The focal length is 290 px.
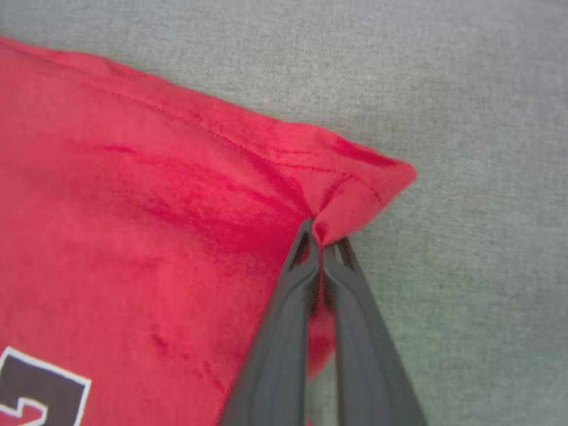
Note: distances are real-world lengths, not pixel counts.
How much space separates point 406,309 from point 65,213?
169 mm

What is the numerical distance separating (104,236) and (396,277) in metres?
0.138

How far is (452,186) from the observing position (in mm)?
128

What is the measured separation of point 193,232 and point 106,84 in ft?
0.296

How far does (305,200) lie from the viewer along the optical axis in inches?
5.13

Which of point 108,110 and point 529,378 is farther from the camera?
point 108,110

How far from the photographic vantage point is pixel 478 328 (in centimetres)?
12.1

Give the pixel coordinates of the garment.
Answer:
(88, 177)

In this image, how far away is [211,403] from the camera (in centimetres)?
13.0

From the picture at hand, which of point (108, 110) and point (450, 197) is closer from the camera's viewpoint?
point (450, 197)

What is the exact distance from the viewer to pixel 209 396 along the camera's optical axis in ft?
0.429

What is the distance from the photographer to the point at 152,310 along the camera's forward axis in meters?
0.139

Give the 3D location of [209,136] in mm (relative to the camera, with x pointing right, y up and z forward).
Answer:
(-35, 37, 144)

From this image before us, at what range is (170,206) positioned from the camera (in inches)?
5.67

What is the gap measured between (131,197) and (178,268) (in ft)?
0.138

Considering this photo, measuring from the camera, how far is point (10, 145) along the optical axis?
0.157 m

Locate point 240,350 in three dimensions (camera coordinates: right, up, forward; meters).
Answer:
(-0.019, -0.061, 0.131)
